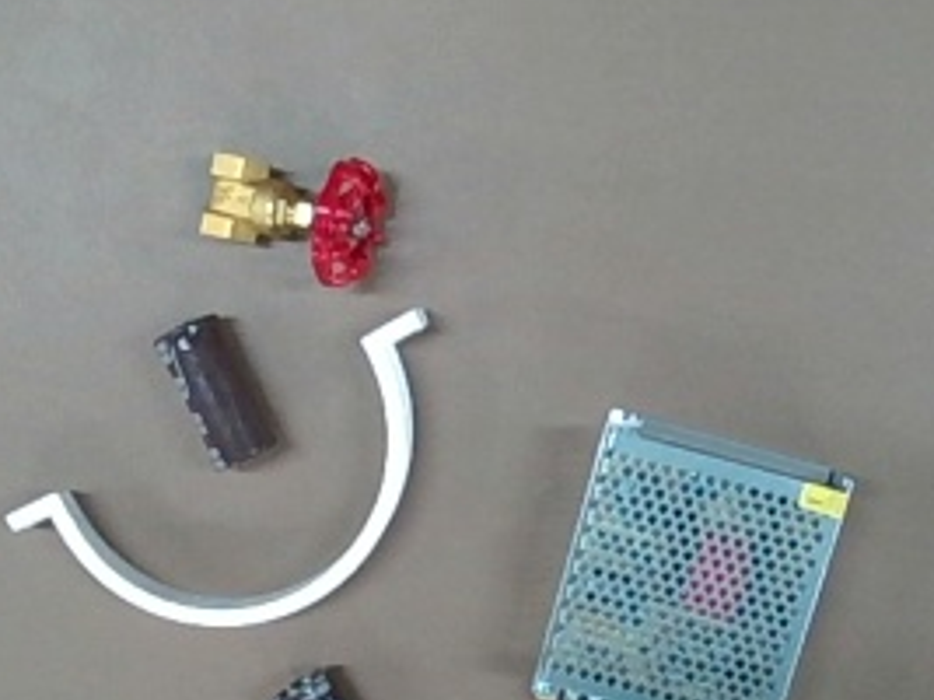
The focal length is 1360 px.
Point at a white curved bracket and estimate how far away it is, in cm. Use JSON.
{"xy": [54, 512], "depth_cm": 57.6}
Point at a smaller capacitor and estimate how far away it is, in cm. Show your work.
Location: (218, 383)
Edges: (186, 322), (255, 460)
Span in pixels = √((255 - 186)² + (460 - 322)²) = 154 px
Actual span ≈ 6.3 cm
Depth = focal length × actual span / span in pixels = 1360 × 6.3 / 154 = 55.6 cm
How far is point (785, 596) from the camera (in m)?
0.55
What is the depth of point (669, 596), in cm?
56.2
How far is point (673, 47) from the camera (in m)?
0.55
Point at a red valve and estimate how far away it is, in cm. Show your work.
Location: (351, 204)
Edges: (337, 284), (361, 164)
Span in pixels = √((361 - 337)² + (284 - 164)²) = 122 px
Actual span ≈ 4.8 cm
Depth = focal length × actual span / span in pixels = 1360 × 4.8 / 122 = 53.5 cm
